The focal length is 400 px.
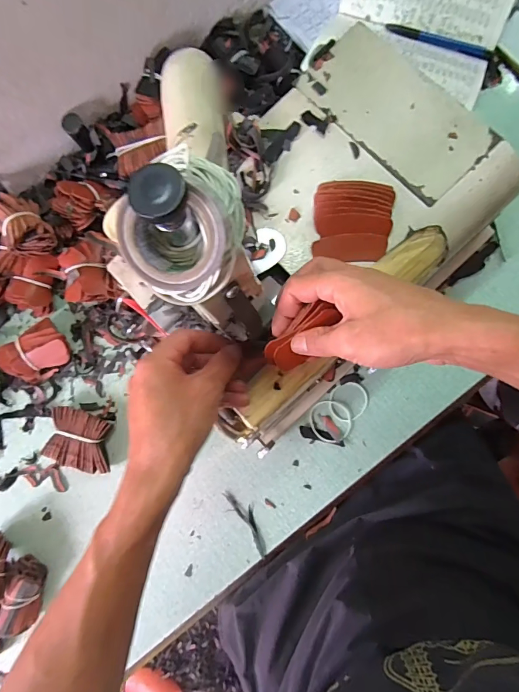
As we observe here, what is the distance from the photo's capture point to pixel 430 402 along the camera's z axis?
481mm

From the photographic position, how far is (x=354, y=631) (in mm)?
370

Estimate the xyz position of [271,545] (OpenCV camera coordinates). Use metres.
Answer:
(0.014, 0.238, 0.482)

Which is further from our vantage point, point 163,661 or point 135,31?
point 163,661

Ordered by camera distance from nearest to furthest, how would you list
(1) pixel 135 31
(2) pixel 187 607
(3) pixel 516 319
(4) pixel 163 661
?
1. (3) pixel 516 319
2. (1) pixel 135 31
3. (2) pixel 187 607
4. (4) pixel 163 661

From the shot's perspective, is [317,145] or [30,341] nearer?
[317,145]

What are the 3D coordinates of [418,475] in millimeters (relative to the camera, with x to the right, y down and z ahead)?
(196, 160, 498)

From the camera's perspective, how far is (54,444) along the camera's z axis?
490mm

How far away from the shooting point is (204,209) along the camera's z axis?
0.169 metres

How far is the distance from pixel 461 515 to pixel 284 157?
427mm

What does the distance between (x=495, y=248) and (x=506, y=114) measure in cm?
17.2

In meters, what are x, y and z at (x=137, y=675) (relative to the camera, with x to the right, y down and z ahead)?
(-0.347, 0.938, 1.148)

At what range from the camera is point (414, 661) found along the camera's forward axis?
0.984ft

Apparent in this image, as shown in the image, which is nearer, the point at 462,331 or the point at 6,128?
the point at 462,331

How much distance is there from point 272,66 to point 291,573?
61.2cm

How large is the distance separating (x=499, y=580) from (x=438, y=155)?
409 mm

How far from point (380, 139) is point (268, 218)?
126 mm

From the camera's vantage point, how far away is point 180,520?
1.630 ft

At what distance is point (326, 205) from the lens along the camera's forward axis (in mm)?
358

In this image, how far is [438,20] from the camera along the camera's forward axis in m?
0.503

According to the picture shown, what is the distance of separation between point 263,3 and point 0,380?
23.66 inches

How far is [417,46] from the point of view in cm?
51.0

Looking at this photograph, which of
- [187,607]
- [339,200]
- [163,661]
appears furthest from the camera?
[163,661]
